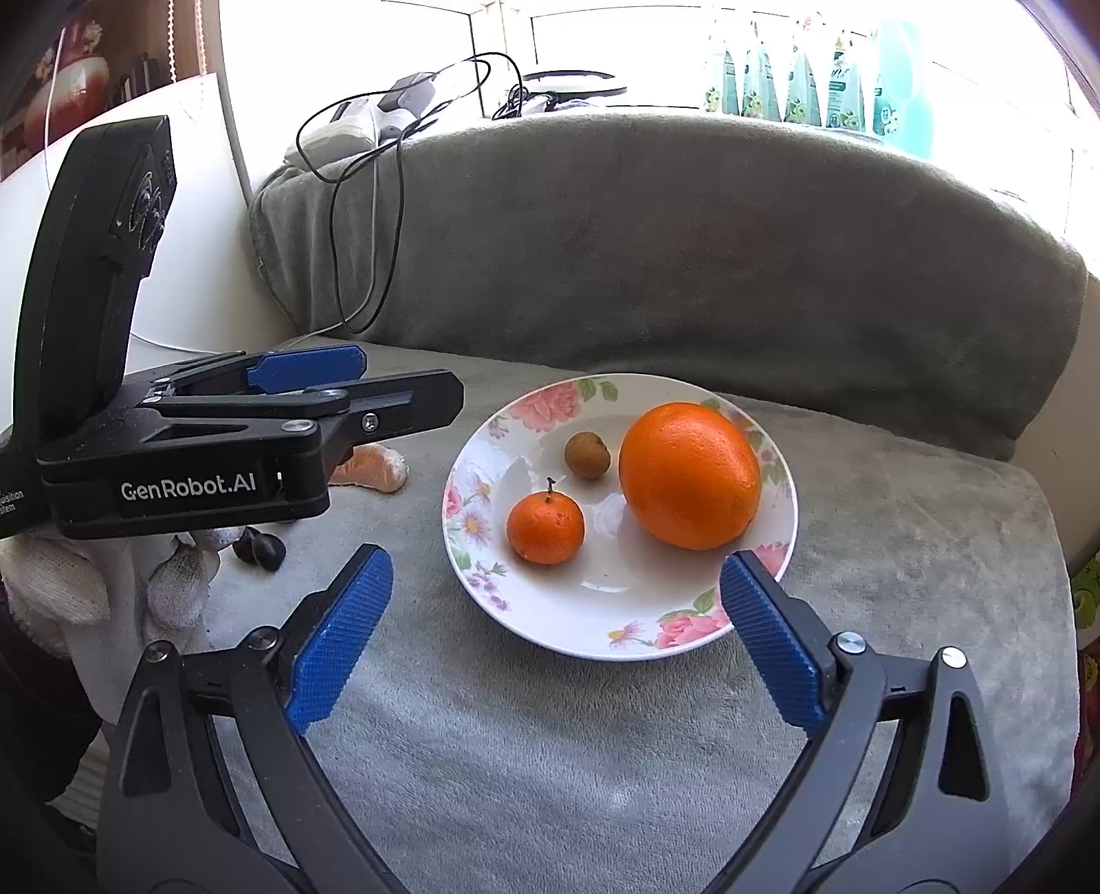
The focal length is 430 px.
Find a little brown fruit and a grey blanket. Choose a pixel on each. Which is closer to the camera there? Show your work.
Little brown fruit: at (586, 454), depth ≈ 23.3 cm
Grey blanket: at (894, 551), depth ≈ 17.8 cm
Depths: 17.8 < 23.3
Answer: grey blanket
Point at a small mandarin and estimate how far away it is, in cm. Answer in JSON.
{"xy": [545, 528], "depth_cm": 18.9}
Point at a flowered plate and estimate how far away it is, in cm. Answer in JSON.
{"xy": [544, 630], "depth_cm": 15.8}
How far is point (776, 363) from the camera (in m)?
0.280
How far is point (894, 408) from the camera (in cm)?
24.9
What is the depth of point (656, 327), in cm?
30.5
